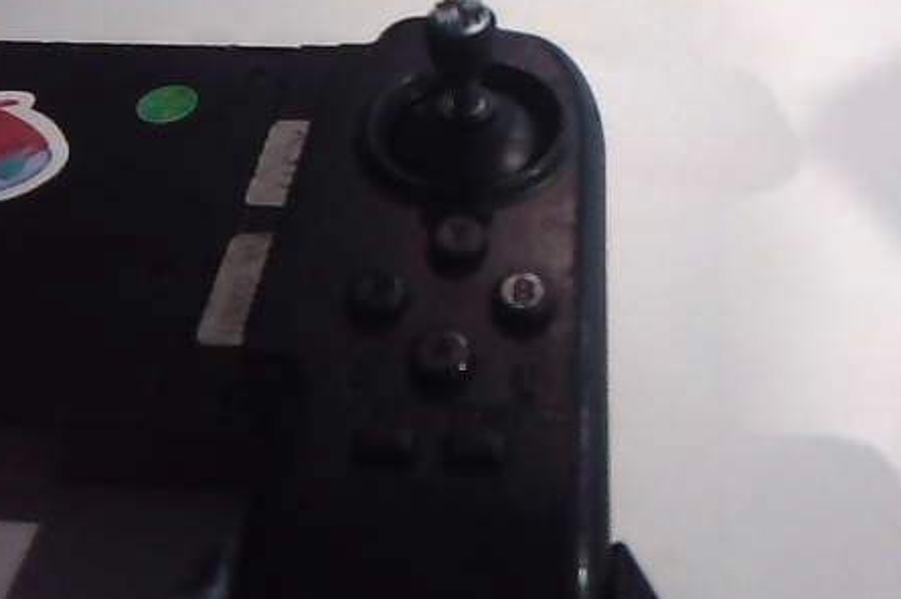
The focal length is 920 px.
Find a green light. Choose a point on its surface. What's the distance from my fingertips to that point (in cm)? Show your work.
Where the fingertips would meet: pixel (417, 557), depth ≈ 9.6 cm
Green light: pixel (171, 102), depth ≈ 15.5 cm
Forward = object depth - fingertip depth = 15.5 - 9.6 = 5.9 cm
Right of the fingertips ≈ -4.7 cm
Down from the fingertips ≈ -5.4 cm
Distance = √(forward² + right² + down²) = √(5.9² + (-4.7)² + (-5.4)²) = 9.3 cm
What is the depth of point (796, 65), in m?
0.193
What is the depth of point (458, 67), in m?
0.119
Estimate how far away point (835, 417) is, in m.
0.146
